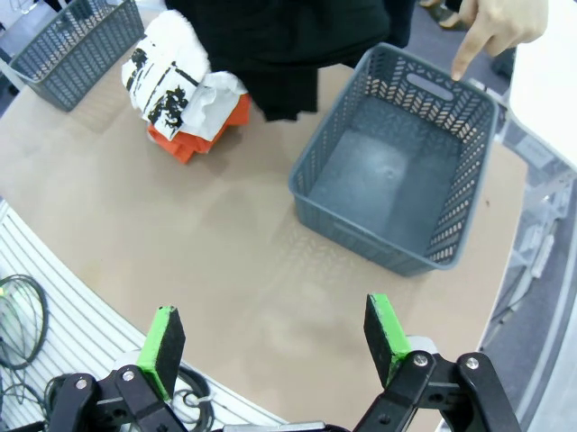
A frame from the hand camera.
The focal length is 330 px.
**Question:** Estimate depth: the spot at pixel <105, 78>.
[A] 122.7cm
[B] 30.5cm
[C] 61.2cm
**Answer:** C

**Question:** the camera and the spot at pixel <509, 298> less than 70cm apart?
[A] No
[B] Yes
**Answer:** A

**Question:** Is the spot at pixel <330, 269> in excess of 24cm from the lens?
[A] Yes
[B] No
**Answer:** A

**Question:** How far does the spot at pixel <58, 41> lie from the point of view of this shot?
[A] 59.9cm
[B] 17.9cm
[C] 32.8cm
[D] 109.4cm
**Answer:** A

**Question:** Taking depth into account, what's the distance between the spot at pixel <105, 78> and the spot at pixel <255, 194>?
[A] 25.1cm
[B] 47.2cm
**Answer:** B

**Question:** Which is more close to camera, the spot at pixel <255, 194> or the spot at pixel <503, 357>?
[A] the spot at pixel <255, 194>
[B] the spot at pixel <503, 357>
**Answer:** A

